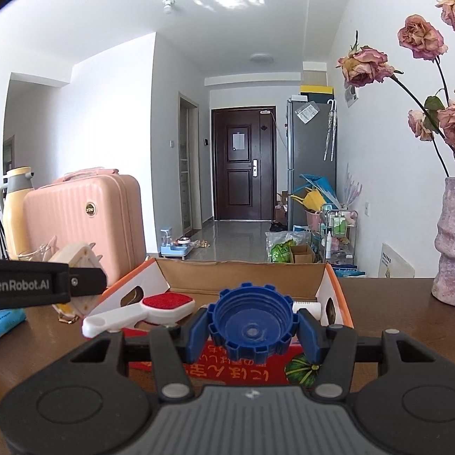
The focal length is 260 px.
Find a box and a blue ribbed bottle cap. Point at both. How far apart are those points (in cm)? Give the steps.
Box: pixel (337, 291), depth ~ 34.1 cm
Blue ribbed bottle cap: pixel (251, 324), depth ~ 14.0 cm
Gap across the image ~ 11.6 cm
Depth gap = 34.1 - 14.0 = 20.1 cm
Distance = sqrt(gap across the image**2 + depth gap**2) = sqrt(11.6**2 + 20.1**2) = 23.2 cm
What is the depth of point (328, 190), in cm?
235.1
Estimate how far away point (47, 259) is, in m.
0.441
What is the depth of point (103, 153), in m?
2.492
